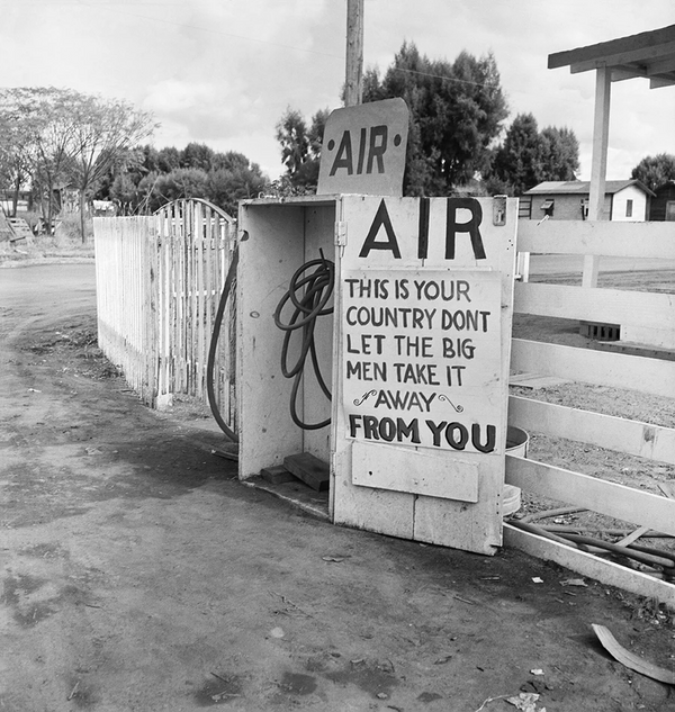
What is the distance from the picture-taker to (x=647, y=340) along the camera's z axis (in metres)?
4.16

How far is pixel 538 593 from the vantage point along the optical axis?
4062 millimetres

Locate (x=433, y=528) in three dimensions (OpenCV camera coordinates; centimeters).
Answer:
(52, 94, 462)

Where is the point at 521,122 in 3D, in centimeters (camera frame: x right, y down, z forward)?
(1319, -1679, 6069)

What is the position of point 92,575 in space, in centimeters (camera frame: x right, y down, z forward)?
(-122, 109, 421)

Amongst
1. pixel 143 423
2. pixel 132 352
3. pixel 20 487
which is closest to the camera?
pixel 20 487

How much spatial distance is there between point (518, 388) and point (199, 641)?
6.38 m

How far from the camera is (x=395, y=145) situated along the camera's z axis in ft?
16.0

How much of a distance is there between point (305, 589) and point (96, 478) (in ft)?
7.83

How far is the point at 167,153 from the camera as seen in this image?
7412 centimetres

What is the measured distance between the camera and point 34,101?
48562mm

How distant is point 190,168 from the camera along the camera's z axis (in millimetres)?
66562

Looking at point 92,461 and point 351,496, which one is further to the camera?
point 92,461

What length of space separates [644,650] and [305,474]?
8.66 feet

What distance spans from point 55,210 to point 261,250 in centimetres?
5096

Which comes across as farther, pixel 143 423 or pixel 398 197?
pixel 143 423

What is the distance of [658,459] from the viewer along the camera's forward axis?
13.2 feet

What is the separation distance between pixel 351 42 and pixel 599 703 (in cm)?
1407

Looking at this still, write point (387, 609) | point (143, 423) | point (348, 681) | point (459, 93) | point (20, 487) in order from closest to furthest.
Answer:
point (348, 681), point (387, 609), point (20, 487), point (143, 423), point (459, 93)

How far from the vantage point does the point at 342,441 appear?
15.9ft

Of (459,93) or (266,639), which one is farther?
(459,93)

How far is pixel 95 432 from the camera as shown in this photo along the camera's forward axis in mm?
7281

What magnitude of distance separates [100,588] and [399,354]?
76.6 inches
